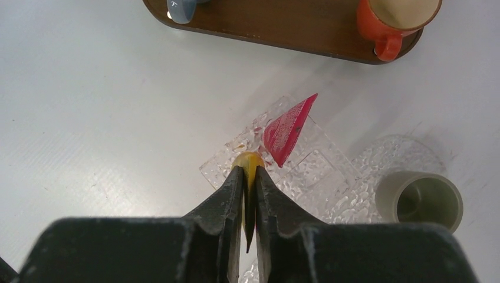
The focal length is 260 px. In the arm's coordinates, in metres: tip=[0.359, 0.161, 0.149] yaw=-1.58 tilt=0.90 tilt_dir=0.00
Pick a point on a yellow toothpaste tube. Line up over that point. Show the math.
Yellow toothpaste tube: pixel (249, 162)
Where the gripper would land: (251, 157)
Gap right in the image ~ 0.000 m
Gap up in the image ~ 0.006 m
Image right, in the arm's axes = (cos(yaw), sin(yaw)) = (cos(-1.58), sin(-1.58)) = (-0.009, -1.000)
Image up, in the arm's axes = (-sin(yaw), cos(yaw)) = (1.000, -0.009)
Move = gap right * image right + gap up * image up = 0.000 * (-0.009, -1.000) + 0.006 * (1.000, -0.009) = (0.006, 0.000) m
Target = tip + move = (0.359, 0.161) + (0.006, 0.000) = (0.365, 0.161) m
Distance to move = sqrt(0.006**2 + 0.000**2) = 0.006 m
Lined up to begin with (within 0.02 m)? 0.006 < 0.02, so yes
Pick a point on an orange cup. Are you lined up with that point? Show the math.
Orange cup: pixel (395, 17)
Where the gripper would land: (251, 157)
Gap right in the image ~ 0.128 m
Gap up in the image ~ 0.126 m
Image right, in the arm's axes = (cos(yaw), sin(yaw)) = (cos(-1.58), sin(-1.58)) = (-0.009, -1.000)
Image up, in the arm's axes = (-sin(yaw), cos(yaw)) = (1.000, -0.009)
Move = gap right * image right + gap up * image up = 0.128 * (-0.009, -1.000) + 0.126 * (1.000, -0.009) = (0.125, -0.129) m
Target = tip + move = (0.359, 0.161) + (0.125, -0.129) = (0.484, 0.032) m
Distance to move = sqrt(0.125**2 + (-0.129)**2) = 0.180 m
Lined up (within 0.02 m)? 0.180 >= 0.02, so no
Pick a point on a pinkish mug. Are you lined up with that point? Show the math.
Pinkish mug: pixel (369, 22)
Where the gripper would land: (251, 157)
Gap right in the image ~ 0.109 m
Gap up in the image ~ 0.125 m
Image right, in the arm's axes = (cos(yaw), sin(yaw)) = (cos(-1.58), sin(-1.58)) = (-0.009, -1.000)
Image up, in the arm's axes = (-sin(yaw), cos(yaw)) = (1.000, -0.009)
Move = gap right * image right + gap up * image up = 0.109 * (-0.009, -1.000) + 0.125 * (1.000, -0.009) = (0.124, -0.110) m
Target = tip + move = (0.359, 0.161) + (0.124, -0.110) = (0.483, 0.051) m
Distance to move = sqrt(0.124**2 + (-0.110)**2) = 0.166 m
Lined up (within 0.02 m)? 0.166 >= 0.02, so no
